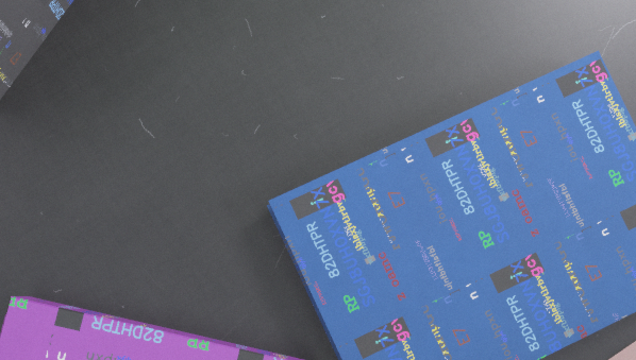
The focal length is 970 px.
what depth is the book seen at <485, 242> at
Tell me briefly.
Answer:
Seen from the camera, the book seen at <485, 242> lies at a depth of 22.3 in.
what depth is the spot at <30, 18> at
Tell me briefly.
Answer:
Seen from the camera, the spot at <30, 18> lies at a depth of 21.4 in.
what depth is the spot at <516, 255> at
Tell me briefly.
Answer:
Seen from the camera, the spot at <516, 255> lies at a depth of 22.3 in.
what depth is the spot at <482, 86> at
Tell me briefly.
Answer:
Seen from the camera, the spot at <482, 86> lies at a depth of 23.9 in.
